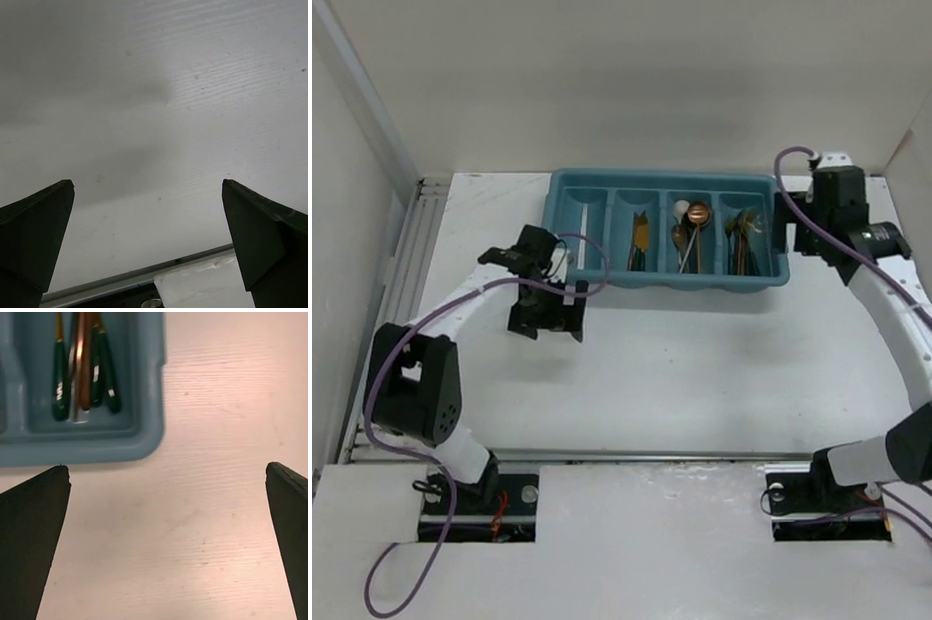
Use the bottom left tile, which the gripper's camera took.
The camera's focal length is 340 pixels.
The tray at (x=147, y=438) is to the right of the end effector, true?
no
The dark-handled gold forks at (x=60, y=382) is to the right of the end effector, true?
no
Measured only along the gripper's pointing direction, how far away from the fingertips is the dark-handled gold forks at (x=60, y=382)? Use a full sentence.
Only counting the approach direction, the dark-handled gold forks at (x=60, y=382) is forward of the fingertip plane by 0.182 meters.
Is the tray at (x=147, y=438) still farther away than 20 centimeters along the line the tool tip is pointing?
no
